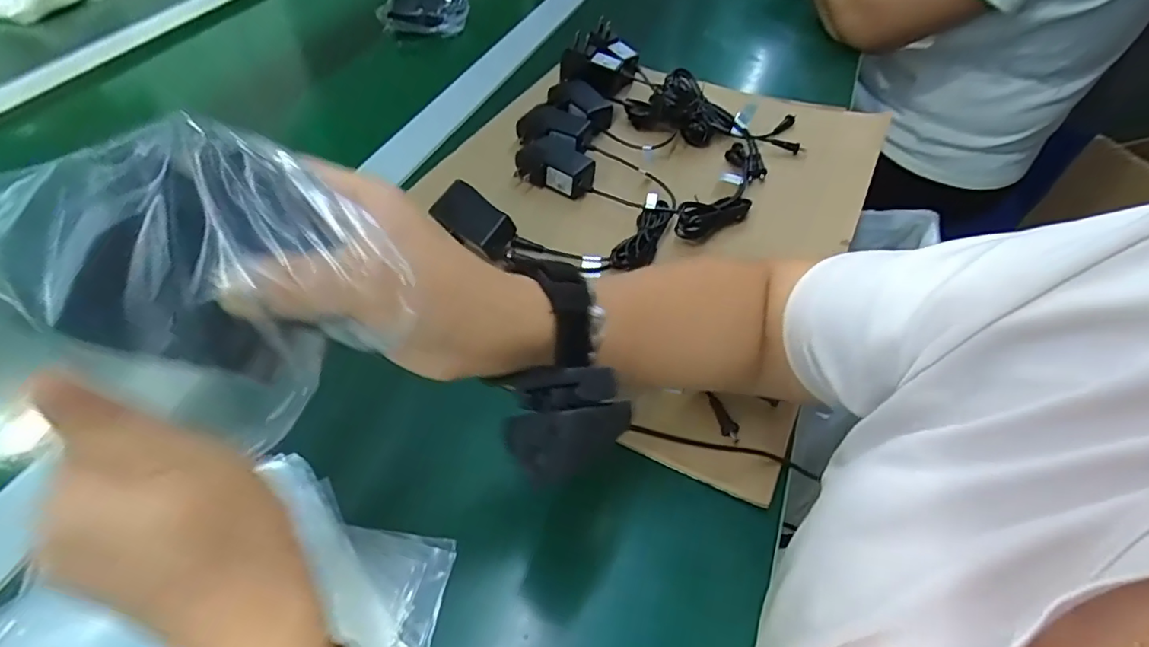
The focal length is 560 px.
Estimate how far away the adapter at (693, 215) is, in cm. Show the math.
Edge pixels: (515, 156), (744, 220)
Real size ≈ 22.8 cm
Size in pixels = √((744 - 515)² + (220 - 156)²) = 238 px
Depth = focal length · real size / size in pixels = 560 · 22.8 / 238 = 53.6 cm
